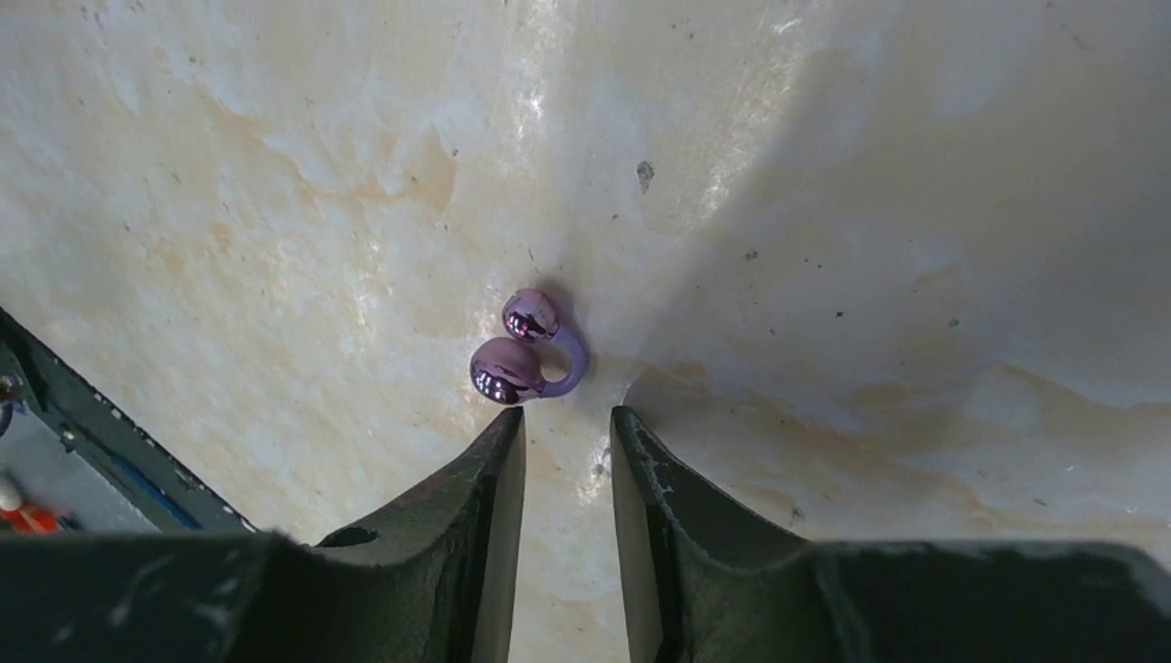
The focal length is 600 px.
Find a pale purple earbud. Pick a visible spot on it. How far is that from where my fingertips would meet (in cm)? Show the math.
Where the fingertips would meet: at (569, 418), depth ≈ 14.9 cm
Pale purple earbud: at (510, 380), depth ≈ 14.4 cm
Forward = object depth − fingertip depth = 14.4 − 14.9 = -0.5 cm
Right of the fingertips ≈ -1.4 cm
Down from the fingertips ≈ -1.0 cm
Straight-line distance = √(forward² + right² + down²) = √((-0.5)² + (-1.4)² + (-1.0)²) = 1.8 cm
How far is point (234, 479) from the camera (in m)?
0.33
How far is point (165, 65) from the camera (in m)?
0.18
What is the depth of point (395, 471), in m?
0.23
